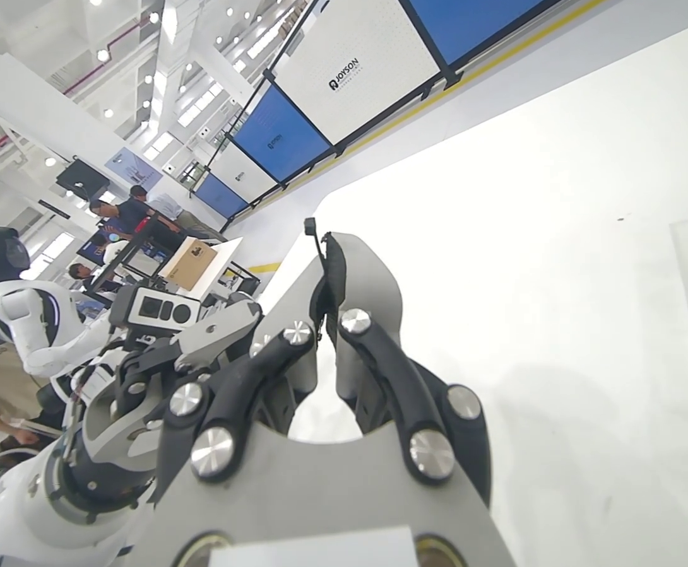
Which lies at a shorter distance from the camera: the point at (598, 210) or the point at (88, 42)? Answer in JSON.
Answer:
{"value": "point at (598, 210)"}
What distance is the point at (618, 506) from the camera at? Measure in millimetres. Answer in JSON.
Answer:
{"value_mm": 147}
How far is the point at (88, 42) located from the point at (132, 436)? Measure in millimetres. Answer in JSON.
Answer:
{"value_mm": 5945}
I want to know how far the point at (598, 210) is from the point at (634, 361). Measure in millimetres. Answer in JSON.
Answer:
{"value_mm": 119}
